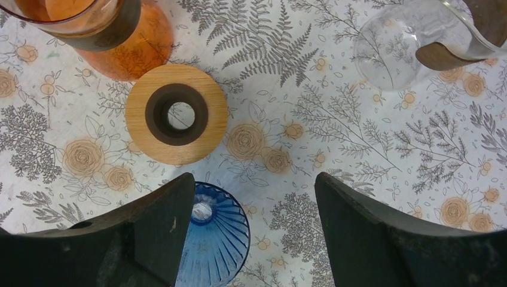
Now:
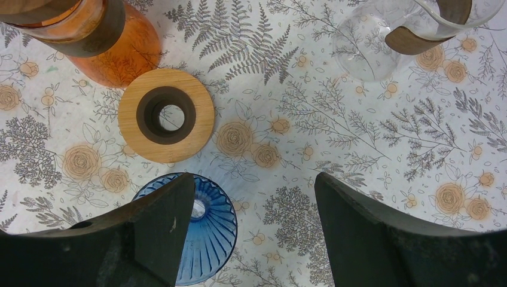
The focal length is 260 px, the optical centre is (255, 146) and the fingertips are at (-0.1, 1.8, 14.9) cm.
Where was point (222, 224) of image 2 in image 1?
[231, 227]
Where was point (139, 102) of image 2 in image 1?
[149, 99]
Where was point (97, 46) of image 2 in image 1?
[109, 41]
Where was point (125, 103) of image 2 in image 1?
[134, 98]
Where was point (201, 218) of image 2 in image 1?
[207, 221]
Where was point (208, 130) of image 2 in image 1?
[221, 132]
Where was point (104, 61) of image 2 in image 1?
[111, 52]
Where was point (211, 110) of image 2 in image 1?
[225, 112]
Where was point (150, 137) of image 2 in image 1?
[159, 136]
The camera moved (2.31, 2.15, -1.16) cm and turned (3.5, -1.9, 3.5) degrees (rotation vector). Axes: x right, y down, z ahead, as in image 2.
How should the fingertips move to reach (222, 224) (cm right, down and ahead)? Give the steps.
Same point in image 1: (231, 227)
Lens distortion: small
With the camera's turn undone = (231, 227) rotated by (-3.5, 1.9, -3.5) degrees = (245, 246)
Shift in x = 245 - 222 = 23 px
Pixels from centre = 245 - 255 = -10 px
Depth = (focal length * move right - pixels from centre * move ahead) / shift = (260 * 2.31 - (-10) * (-1.16)) / 23 = (600.6 - 11.6) / 23 = 589 / 23 = 25.6 cm
Right of the camera = (x - centre x) * depth / focal length = (222 - 255) * 25.6 / 260 = -3.2 cm
Down from the camera = (y - centre y) * depth / focal length = (224 - 146) * 25.6 / 260 = 7.7 cm
From the fingertips = (right, down, depth) - fingertips = (-3.2, 7.7, 25.6) - (-0.1, 1.8, 14.9) = (-3.1, 5.9, 10.7) cm
If I closed now, would that point be between the fingertips? no
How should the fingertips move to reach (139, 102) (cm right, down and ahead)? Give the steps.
Same point in image 1: (149, 99)
Lens distortion: small
With the camera's turn undone = (149, 99) rotated by (-3.5, 1.9, -3.5) degrees = (158, 122)
Shift in y = 122 - 102 = 20 px
Pixels from centre = 122 - 146 = -24 px
Depth = (focal length * move down - pixels from centre * move ahead) / shift = (260 * 2.15 - (-24) * (-1.16)) / 20 = (559 - 27.84) / 20 = 531.16 / 20 = 26.6 cm
Right of the camera = (x - centre x) * depth / focal length = (139 - 255) * 26.6 / 260 = -11.9 cm
Down from the camera = (y - centre y) * depth / focal length = (102 - 146) * 26.6 / 260 = -4.5 cm
From the fingertips = (right, down, depth) - fingertips = (-11.9, -4.5, 26.6) - (-0.1, 1.8, 14.9) = (-11.8, -6.3, 11.7) cm
If I closed now, would that point be between the fingertips? no
